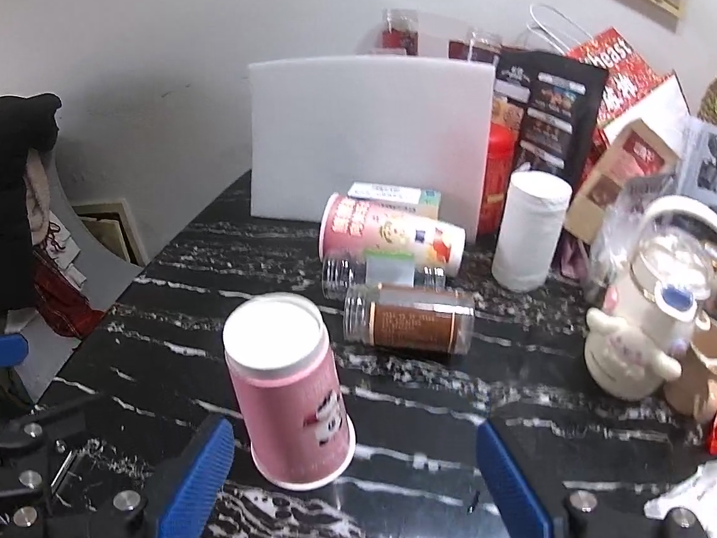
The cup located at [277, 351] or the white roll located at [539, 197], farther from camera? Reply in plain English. Between the cup located at [277, 351] and the white roll located at [539, 197], the more distant from the lens is the white roll.
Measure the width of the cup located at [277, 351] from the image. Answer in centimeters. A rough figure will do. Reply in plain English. A grasp on the cup located at [277, 351] requires a jaw opening of about 6 cm.
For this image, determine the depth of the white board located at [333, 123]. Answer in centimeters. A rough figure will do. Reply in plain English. From the lens, the white board located at [333, 123] is about 49 cm away.
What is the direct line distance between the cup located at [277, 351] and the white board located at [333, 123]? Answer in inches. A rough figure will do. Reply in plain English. The distance from the cup located at [277, 351] to the white board located at [333, 123] is 16 in.
